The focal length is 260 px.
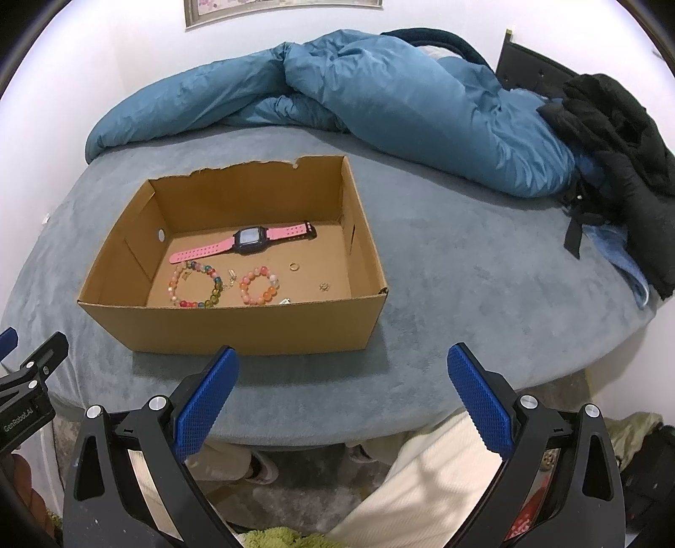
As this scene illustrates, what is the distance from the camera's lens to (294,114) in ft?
1.929

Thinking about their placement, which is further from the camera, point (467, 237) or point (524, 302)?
point (467, 237)

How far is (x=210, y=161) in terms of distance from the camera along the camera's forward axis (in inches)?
20.13

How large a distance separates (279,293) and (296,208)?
13.3cm

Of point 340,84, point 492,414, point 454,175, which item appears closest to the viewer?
point 492,414

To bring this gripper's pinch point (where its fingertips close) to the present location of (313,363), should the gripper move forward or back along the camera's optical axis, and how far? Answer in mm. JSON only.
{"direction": "forward", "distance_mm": 134}

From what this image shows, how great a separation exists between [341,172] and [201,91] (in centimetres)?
56.4

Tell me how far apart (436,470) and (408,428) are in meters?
0.062

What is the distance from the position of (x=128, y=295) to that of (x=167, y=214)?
0.151 metres

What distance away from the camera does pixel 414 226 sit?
402mm

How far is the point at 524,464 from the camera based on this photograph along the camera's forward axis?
0.040 metres

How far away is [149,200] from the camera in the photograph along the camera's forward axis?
0.283m

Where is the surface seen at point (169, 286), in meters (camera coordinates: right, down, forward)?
(-0.242, 0.011, 0.300)

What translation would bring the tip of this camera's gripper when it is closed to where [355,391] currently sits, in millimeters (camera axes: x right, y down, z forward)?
(9, 79, 120)

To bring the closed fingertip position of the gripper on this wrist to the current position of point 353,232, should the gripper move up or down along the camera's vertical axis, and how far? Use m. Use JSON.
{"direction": "up", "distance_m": 0.087}

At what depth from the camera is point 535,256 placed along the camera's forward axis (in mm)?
388

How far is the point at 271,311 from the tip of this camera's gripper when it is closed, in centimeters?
7.8

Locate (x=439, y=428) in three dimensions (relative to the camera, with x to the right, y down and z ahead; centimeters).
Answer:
(11.2, 17.6, 25.6)

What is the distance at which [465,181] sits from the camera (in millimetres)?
499

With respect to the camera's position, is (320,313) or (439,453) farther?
(439,453)

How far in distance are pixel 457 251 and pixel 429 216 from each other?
0.270 feet

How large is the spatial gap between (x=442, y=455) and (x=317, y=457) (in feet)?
1.781

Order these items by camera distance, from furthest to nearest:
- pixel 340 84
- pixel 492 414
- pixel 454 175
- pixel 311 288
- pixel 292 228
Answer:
1. pixel 454 175
2. pixel 340 84
3. pixel 292 228
4. pixel 311 288
5. pixel 492 414

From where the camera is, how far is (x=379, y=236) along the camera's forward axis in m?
0.385

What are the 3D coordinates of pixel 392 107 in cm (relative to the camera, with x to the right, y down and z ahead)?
(8.8, -31.8, 40.3)

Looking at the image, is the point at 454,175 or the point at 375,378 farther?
the point at 454,175

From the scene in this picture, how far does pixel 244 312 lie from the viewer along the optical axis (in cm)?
18.1
